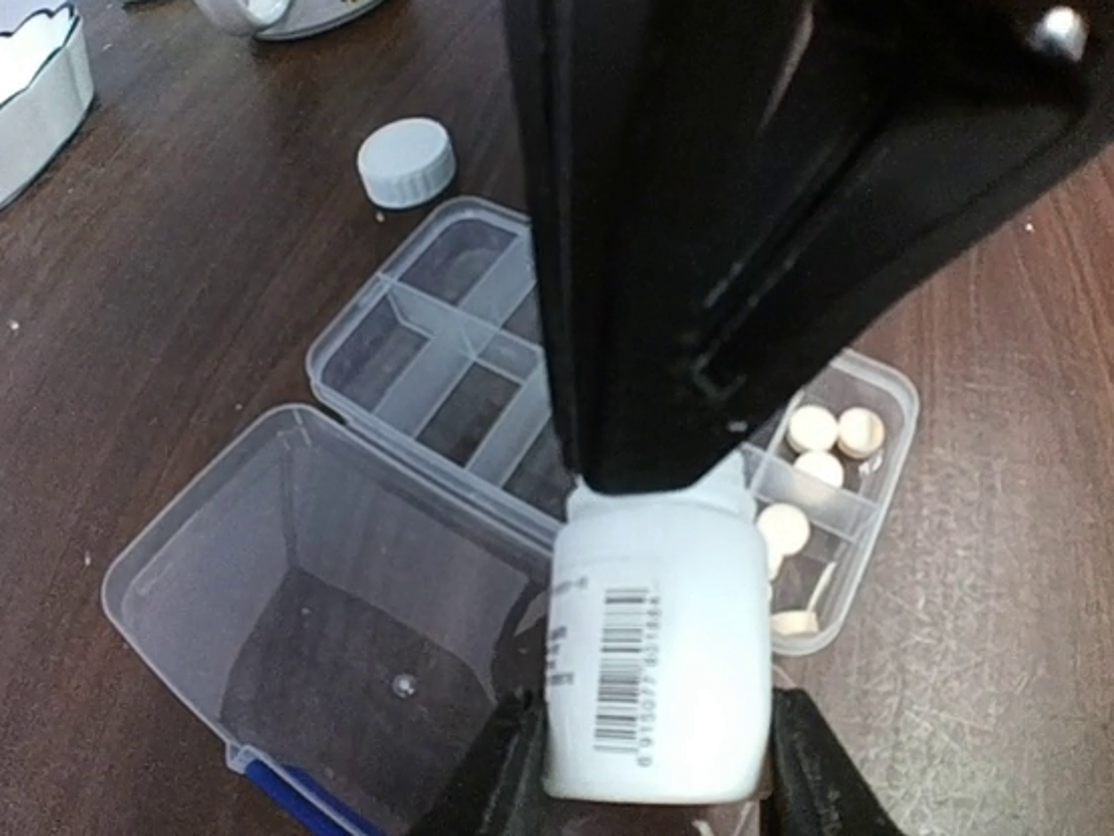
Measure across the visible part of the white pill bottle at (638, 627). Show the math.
True size: about 2.9 cm
Endpoints: (549, 626), (769, 629)
Size in the image = sqrt((769 - 549)^2 + (629 - 626)^2) = 220 px
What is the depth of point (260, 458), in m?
0.148
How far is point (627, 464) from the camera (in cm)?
7.1
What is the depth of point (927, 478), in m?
0.148
